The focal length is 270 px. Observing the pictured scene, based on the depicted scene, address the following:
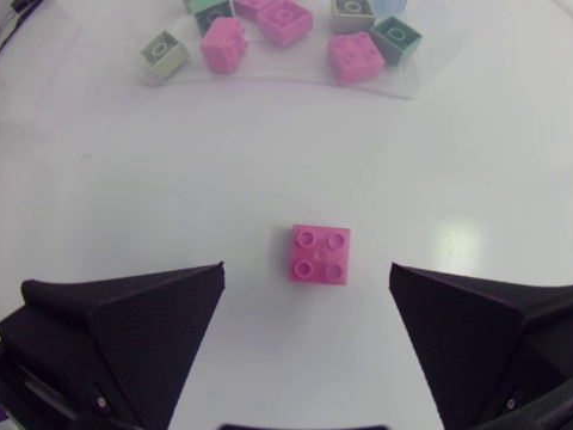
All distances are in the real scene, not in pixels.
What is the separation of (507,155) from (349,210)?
14.8 cm

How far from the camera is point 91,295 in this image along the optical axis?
4.6 cm

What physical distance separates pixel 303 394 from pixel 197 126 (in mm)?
197

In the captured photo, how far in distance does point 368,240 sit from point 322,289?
0.041 m

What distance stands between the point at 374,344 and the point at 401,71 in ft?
0.663

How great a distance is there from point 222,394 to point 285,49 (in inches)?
10.17

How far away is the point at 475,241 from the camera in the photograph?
0.512 feet

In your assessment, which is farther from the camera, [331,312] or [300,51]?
[300,51]

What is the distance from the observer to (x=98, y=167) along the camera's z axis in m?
0.184

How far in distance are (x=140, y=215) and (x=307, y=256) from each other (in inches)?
4.77

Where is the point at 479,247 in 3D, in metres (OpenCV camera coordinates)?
(0.134, 0.025, 0.155)

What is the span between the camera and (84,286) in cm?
5.2

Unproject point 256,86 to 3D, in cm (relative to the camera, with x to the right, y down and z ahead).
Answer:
(-2.4, -9.4, 18.4)

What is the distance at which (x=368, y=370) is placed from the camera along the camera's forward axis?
0.148m

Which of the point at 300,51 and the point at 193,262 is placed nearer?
the point at 193,262

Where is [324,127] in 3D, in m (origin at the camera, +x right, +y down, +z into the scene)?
(0.025, -0.059, 0.175)

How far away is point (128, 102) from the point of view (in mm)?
192

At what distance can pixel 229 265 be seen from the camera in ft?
0.541

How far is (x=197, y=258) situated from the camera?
167 mm

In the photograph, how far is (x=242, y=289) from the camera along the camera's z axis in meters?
0.162

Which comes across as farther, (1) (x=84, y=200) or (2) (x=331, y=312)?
(1) (x=84, y=200)
